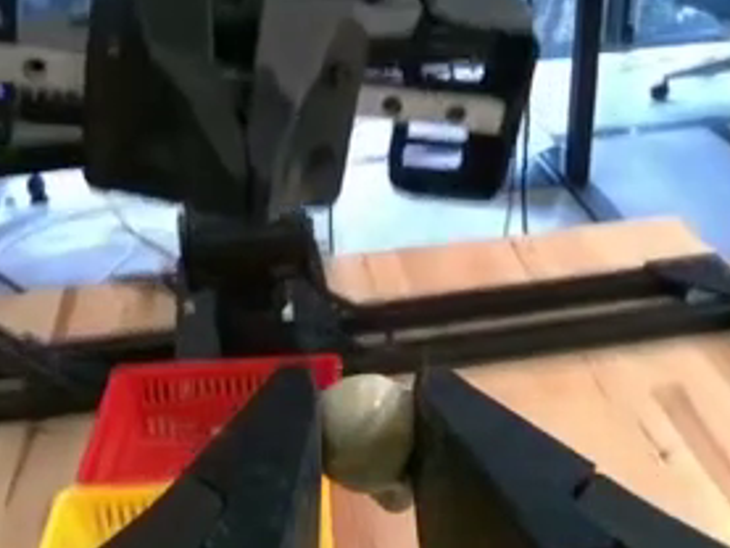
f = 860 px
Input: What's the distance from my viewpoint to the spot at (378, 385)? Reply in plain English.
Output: 0.104 m from the camera.
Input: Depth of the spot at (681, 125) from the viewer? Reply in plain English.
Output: Roughly 3.170 m.
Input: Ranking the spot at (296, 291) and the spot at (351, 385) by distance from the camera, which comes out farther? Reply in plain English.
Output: That's the spot at (296, 291).
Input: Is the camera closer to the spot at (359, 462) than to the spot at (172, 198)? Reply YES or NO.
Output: YES
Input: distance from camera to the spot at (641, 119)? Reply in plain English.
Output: 3.234 m.
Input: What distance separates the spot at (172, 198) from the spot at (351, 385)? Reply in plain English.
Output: Looks like 0.119 m.
